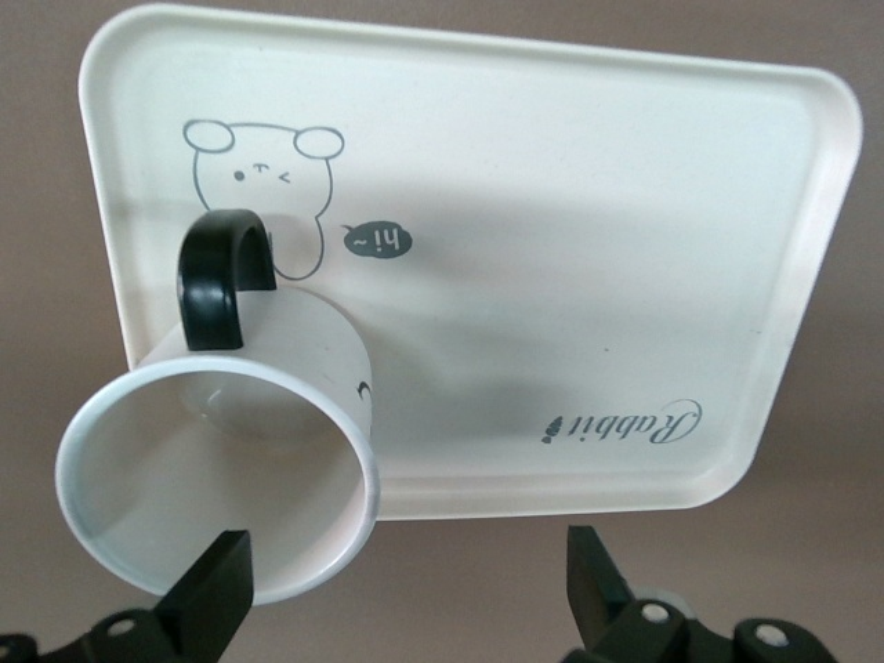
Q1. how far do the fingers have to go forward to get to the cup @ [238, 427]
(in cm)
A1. about 8.9 cm

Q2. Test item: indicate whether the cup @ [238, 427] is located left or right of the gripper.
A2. left

